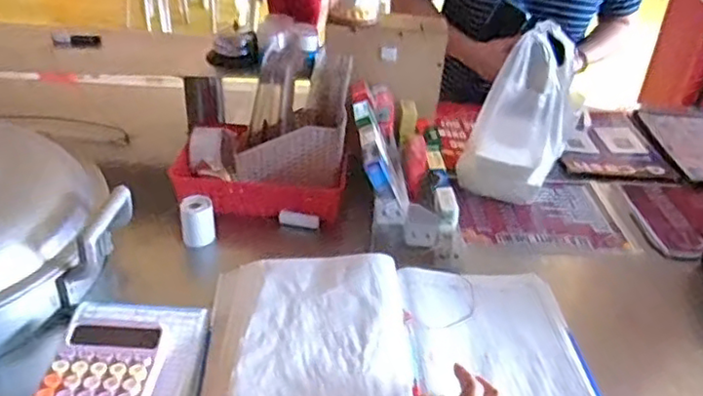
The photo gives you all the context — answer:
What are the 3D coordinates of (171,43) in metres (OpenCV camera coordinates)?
(-0.322, -0.276, 1.184)

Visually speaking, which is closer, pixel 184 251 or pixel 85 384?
pixel 85 384

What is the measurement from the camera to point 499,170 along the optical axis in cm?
104.9

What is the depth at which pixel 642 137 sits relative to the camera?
131.9 centimetres

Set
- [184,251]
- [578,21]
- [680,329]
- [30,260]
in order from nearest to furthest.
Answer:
1. [30,260]
2. [680,329]
3. [184,251]
4. [578,21]

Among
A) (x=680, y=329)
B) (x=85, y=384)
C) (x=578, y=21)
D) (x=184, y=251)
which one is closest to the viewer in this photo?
(x=85, y=384)

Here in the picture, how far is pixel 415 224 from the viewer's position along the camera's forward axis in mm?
881

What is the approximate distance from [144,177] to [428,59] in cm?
48.6

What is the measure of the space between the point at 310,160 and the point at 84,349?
1.443ft

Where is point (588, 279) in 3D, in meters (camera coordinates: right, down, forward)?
(0.344, 0.118, 0.922)

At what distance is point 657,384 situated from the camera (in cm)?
72.2

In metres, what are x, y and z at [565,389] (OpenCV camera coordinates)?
(0.240, 0.215, 0.709)

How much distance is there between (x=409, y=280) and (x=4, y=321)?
1.568ft

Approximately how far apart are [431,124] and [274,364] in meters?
0.54

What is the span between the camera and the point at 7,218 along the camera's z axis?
2.488 feet

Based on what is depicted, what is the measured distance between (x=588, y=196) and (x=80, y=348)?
0.83m

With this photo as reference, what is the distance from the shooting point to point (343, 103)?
988 millimetres

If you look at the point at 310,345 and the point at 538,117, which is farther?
the point at 538,117

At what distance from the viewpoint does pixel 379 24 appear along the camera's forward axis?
3.480 feet

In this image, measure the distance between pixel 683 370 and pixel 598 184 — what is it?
463 mm

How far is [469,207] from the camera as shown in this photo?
1.06 m

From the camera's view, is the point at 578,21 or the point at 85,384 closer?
the point at 85,384

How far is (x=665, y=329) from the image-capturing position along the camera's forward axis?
830 millimetres
